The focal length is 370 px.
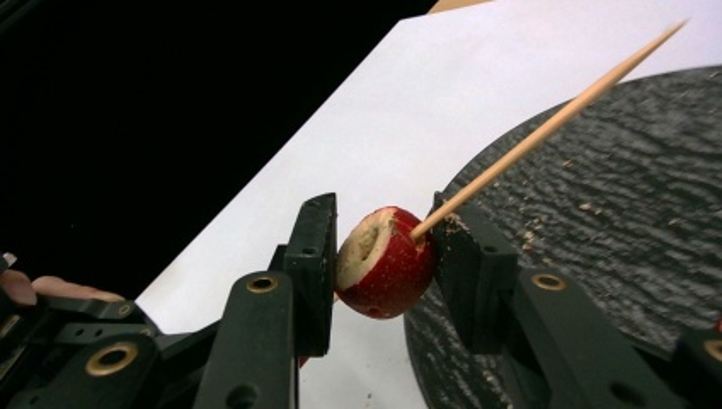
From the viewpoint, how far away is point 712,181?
152 millimetres

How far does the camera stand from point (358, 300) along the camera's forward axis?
0.091m

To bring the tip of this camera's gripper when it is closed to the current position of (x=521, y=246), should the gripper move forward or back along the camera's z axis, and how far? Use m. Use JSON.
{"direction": "forward", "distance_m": 0.072}

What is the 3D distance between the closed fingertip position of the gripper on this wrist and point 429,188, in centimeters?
16.3

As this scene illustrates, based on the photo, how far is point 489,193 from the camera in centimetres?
21.0

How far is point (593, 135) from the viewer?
0.193 meters

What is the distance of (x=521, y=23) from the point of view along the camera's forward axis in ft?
1.112

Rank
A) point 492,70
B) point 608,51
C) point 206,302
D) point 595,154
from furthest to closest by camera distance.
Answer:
point 206,302
point 492,70
point 608,51
point 595,154

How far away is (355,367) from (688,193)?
0.591 feet

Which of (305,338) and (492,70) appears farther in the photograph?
(492,70)

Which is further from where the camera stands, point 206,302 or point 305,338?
point 206,302

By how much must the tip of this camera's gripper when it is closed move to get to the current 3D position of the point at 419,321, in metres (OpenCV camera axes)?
(0.020, 0.050, 0.066)

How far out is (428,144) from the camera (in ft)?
0.996

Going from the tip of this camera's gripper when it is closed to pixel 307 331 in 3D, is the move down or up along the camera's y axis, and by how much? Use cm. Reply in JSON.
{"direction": "down", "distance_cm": 2.0}

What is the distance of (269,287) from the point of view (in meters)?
0.068

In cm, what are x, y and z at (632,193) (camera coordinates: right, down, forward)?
(12.5, -0.5, 16.8)

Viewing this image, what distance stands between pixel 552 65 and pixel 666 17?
0.068 m

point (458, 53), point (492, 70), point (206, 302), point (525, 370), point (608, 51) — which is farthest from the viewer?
point (458, 53)

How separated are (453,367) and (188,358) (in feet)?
0.412

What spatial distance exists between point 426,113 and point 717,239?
22.9cm

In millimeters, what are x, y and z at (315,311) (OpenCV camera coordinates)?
(-9, 22, 75)

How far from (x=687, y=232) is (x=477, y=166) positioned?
101 millimetres

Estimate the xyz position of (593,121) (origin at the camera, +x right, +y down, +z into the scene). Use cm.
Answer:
(12.4, -4.4, 19.6)

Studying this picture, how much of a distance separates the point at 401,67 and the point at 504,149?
0.251m

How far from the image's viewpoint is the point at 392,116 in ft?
1.206

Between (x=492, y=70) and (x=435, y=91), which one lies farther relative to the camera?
(x=435, y=91)

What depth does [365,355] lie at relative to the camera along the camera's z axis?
0.211 m
